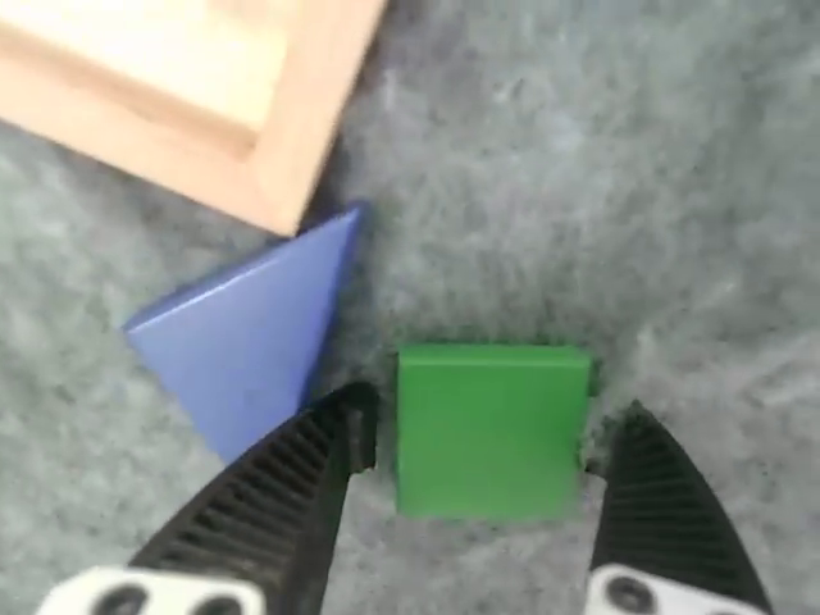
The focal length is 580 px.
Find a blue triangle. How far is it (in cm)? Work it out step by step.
Location: (250, 338)
Opposite edges: (175, 394), (354, 259)
Size in the image = sqrt((354 - 175)**2 + (394 - 259)**2) = 224 px
True size ~ 4.1 cm
Depth = focal length * true size / size in the image = 580 * 4.1 / 224 = 10.6 cm
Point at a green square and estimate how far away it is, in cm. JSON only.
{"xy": [493, 429], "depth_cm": 11.1}
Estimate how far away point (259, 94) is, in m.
0.09
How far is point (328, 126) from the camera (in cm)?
9.0
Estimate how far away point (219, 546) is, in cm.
8.1
